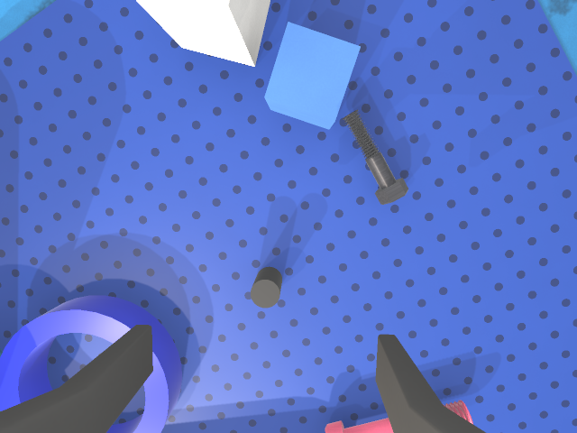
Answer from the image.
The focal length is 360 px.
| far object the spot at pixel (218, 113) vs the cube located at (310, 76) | the spot at pixel (218, 113) |
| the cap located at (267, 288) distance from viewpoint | 0.19 m |
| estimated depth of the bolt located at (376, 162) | 0.20 m |
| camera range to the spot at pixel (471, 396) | 0.23 m |
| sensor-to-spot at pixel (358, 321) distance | 0.22 m |
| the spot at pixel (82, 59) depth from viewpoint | 0.21 m |
